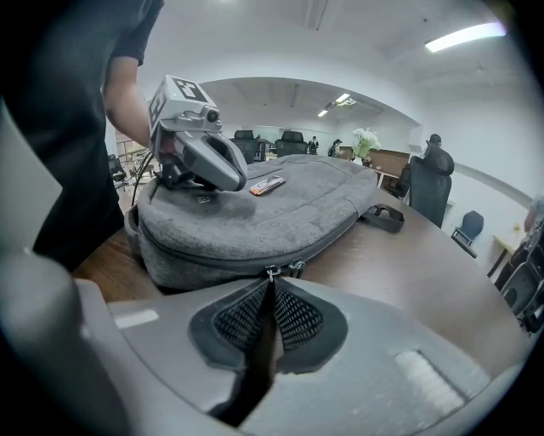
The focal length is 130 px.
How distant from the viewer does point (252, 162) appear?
1996 millimetres

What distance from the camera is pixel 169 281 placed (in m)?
0.085

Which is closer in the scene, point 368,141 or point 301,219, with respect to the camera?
point 301,219

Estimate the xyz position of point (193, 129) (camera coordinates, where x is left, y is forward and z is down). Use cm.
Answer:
(10.7, 14.2, -11.3)

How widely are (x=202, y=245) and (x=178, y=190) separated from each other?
0.495 ft

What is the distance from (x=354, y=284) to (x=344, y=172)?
226mm

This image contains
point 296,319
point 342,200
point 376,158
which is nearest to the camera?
point 296,319

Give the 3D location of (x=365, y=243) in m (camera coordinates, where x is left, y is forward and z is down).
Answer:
(-0.152, 0.177, 0.050)

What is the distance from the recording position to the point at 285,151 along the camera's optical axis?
1.775m

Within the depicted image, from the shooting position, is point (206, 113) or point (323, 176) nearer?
point (206, 113)

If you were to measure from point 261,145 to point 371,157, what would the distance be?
353.6cm

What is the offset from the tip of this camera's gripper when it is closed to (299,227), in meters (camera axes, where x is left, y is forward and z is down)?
(-0.035, 0.018, -0.038)

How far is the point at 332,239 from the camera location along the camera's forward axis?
0.135 m

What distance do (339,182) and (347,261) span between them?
153 mm

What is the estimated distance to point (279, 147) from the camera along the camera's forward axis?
69.91 inches

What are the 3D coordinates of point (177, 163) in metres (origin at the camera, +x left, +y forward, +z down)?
(0.144, 0.164, -0.075)

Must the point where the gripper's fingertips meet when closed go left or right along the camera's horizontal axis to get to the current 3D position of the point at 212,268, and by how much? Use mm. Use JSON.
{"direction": "left", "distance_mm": 36}

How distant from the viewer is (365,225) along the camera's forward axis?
22.4cm

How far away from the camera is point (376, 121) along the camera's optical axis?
2776mm

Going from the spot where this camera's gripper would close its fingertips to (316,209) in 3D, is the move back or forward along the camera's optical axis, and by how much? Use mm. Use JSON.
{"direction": "forward", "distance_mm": 50}

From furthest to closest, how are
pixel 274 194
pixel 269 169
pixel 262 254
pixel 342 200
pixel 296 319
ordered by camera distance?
pixel 269 169 → pixel 274 194 → pixel 342 200 → pixel 262 254 → pixel 296 319

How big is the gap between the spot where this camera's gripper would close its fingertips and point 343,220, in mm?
108

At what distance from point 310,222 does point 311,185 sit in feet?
0.405

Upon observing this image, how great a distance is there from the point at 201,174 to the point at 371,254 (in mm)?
254

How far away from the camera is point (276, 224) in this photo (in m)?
0.129

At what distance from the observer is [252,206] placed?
175 millimetres

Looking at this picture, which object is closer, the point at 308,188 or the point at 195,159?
the point at 195,159
